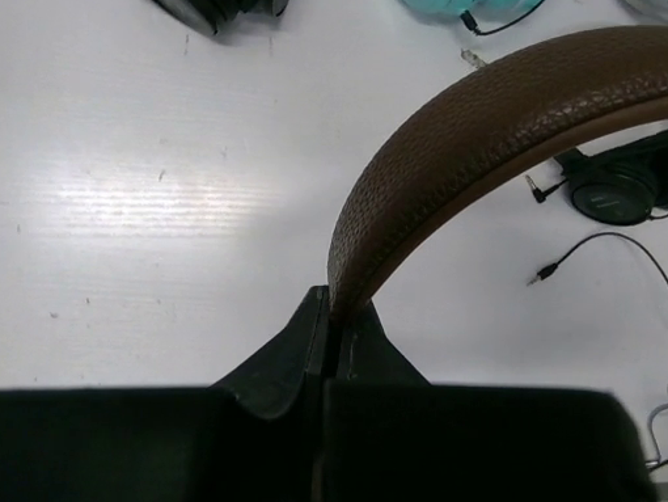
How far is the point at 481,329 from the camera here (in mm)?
447

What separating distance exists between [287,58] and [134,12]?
11.8cm

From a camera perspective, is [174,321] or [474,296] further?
[474,296]

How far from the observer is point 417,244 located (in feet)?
0.331

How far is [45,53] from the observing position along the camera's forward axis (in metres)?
0.385

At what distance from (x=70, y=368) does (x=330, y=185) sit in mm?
244

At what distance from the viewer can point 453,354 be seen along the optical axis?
44.4 centimetres

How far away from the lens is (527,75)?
0.093 metres

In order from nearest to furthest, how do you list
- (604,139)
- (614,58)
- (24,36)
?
(614,58) < (24,36) < (604,139)

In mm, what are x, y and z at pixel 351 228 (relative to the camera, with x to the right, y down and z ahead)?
(4, -5, 110)

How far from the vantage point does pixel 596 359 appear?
0.465 meters

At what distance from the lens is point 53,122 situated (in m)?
0.388

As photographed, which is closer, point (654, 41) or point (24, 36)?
point (654, 41)

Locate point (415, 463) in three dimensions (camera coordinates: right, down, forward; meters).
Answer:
(0.005, 0.013, 0.031)

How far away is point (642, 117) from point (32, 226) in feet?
1.349

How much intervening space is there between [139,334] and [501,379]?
30.6cm

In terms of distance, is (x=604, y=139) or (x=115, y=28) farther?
(x=604, y=139)

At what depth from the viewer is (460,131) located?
0.310 ft

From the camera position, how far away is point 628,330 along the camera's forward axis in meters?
0.469

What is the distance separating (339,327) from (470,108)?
54 mm

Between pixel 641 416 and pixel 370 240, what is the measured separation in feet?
1.631

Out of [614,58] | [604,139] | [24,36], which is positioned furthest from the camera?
[604,139]

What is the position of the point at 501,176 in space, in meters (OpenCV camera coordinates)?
(0.030, -0.013, 0.091)
